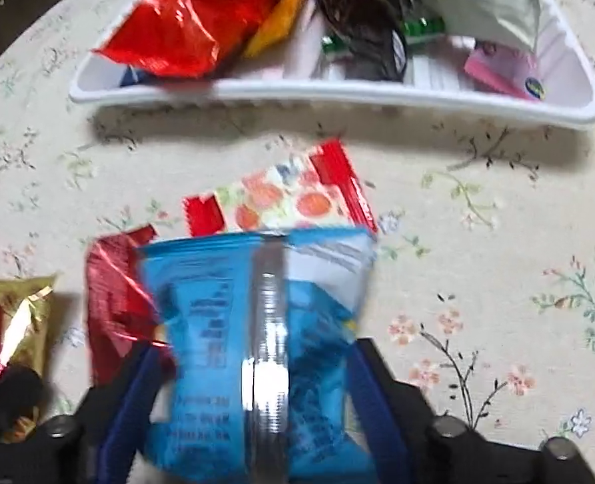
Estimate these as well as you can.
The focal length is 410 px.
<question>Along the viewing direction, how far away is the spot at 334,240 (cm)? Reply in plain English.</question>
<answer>Around 12.9 cm.</answer>
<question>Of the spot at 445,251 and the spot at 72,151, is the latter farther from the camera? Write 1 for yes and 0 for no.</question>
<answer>1</answer>
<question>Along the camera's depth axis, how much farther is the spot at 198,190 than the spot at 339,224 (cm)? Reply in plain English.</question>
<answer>It's 3.3 cm deeper.</answer>
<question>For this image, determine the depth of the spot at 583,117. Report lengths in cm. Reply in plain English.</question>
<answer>Somewhere near 13.4 cm.</answer>
